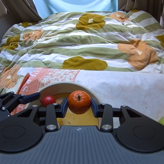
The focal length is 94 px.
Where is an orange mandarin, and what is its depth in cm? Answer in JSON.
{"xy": [79, 102], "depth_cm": 12.5}
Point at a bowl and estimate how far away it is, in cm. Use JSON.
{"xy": [57, 88], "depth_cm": 22.4}
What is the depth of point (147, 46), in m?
0.47
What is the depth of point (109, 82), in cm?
23.5
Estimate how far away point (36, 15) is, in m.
1.05
